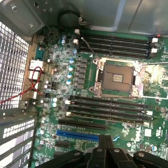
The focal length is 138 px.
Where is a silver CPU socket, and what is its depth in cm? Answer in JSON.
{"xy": [118, 77], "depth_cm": 26.6}
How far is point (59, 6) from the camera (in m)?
0.22
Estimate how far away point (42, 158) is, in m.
0.26
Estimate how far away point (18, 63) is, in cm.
21.7
